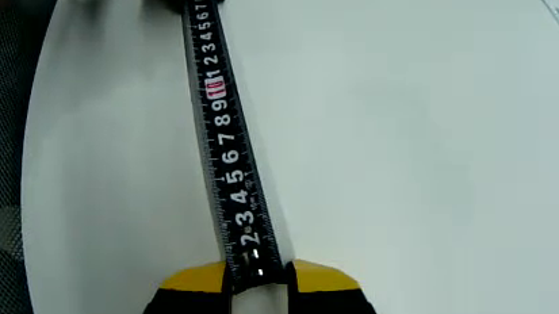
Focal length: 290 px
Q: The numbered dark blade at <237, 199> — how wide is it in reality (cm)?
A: 2.4 cm
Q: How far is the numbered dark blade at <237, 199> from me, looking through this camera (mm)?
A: 124 mm
